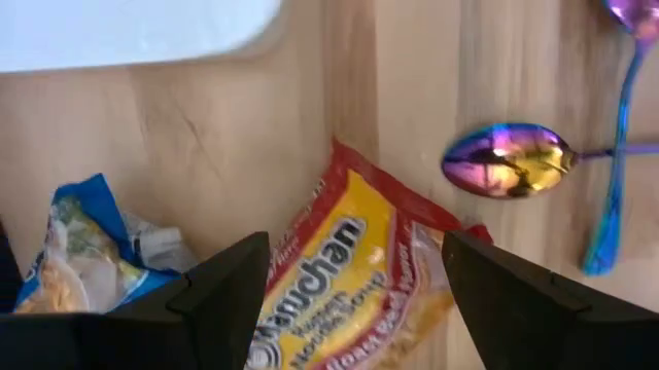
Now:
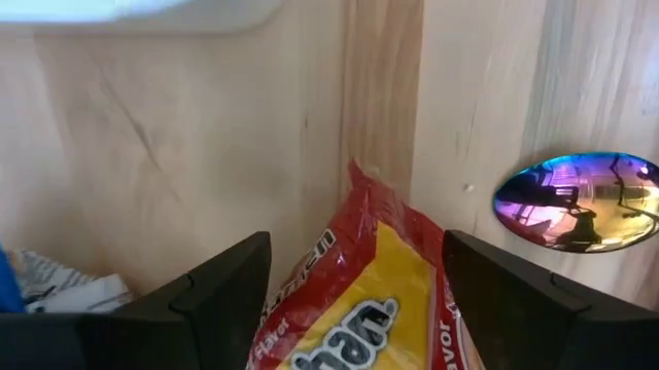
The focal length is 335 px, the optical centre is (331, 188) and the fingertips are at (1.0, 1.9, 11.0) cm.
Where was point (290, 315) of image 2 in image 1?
[299, 234]
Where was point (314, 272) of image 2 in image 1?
[313, 206]
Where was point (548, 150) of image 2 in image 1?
[477, 123]
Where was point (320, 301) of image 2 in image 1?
[314, 221]
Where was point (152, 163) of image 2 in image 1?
[200, 148]
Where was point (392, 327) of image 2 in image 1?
[363, 237]
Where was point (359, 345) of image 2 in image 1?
[341, 249]
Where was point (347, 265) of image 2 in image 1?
[329, 197]
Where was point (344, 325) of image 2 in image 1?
[330, 236]
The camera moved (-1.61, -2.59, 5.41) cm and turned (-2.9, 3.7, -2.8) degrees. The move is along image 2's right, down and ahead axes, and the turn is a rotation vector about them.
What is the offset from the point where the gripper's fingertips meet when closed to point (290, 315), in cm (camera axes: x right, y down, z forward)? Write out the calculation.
Same point in image 1: (299, 234)
Lens distortion: small
With the camera's turn undone = (299, 234) rotated by (2.9, -3.7, 2.8) degrees = (275, 215)
Parallax in y = 215 - 315 = -100 px
Pixels from centre = 215 - 188 = 27 px
Depth = (focal length * move down - pixels from centre * move ahead) / parallax = (335 * (-2.59) - 27 * 5.41) / (-100) = (-867.65 - 146.07) / (-100) = -1013.72 / (-100) = 10.1 cm
Right of the camera = (x - centre x) * depth / focal length = (290 - 331) * 10.1 / 335 = -1.2 cm
Down from the camera = (y - centre y) * depth / focal length = (315 - 188) * 10.1 / 335 = 3.8 cm
From the fingertips = (right, down, depth) - fingertips = (-1.2, 3.8, 10.1) - (1.0, 1.9, 11.0) = (-2.2, 1.9, -0.9) cm
If I closed now, would that point be between the fingertips? maybe
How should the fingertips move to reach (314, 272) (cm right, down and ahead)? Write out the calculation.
Same point in image 1: (313, 206)
Lens distortion: small
With the camera's turn undone = (313, 206) rotated by (2.9, -3.7, 2.8) degrees = (291, 188)
Parallax in y = 188 - 272 = -84 px
Pixels from centre = 188 - 188 = 0 px
Depth = (focal length * move down - pixels from centre * move ahead) / parallax = (335 * (-2.59) - 0 * 5.41) / (-84) = (-867.65 - 0) / (-84) = -867.65 / (-84) = 10.3 cm
Right of the camera = (x - centre x) * depth / focal length = (314 - 331) * 10.3 / 335 = -0.5 cm
Down from the camera = (y - centre y) * depth / focal length = (272 - 188) * 10.3 / 335 = 2.6 cm
From the fingertips = (right, down, depth) - fingertips = (-0.5, 2.6, 10.3) - (1.0, 1.9, 11.0) = (-1.5, 0.7, -0.7) cm
If I closed now, would that point be between the fingertips? yes
